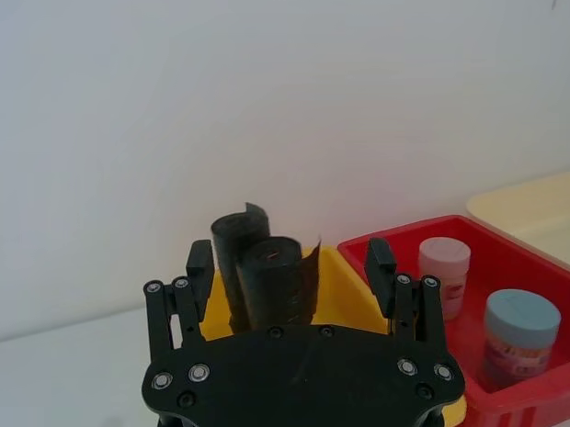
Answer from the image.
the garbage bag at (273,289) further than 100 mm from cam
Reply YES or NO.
YES
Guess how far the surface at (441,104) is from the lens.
approximately 501 mm
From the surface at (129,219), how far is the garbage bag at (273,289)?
approximately 282 mm
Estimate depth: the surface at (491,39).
approximately 486 mm
